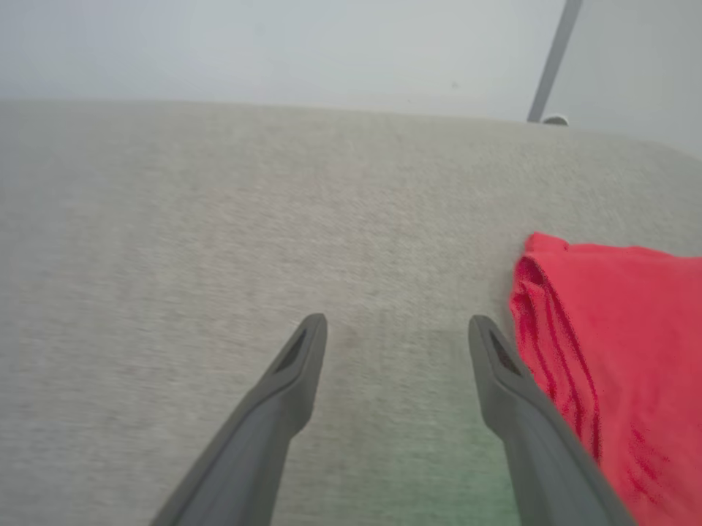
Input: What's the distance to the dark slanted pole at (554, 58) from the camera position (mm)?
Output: 403 mm
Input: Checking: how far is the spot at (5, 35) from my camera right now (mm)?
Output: 441 mm
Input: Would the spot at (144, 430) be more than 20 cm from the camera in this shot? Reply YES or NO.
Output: NO
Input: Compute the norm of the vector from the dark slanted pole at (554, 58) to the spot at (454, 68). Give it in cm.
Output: 12.1 cm
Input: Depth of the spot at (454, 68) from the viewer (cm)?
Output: 41.9 cm
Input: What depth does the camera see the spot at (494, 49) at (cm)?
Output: 39.7 cm
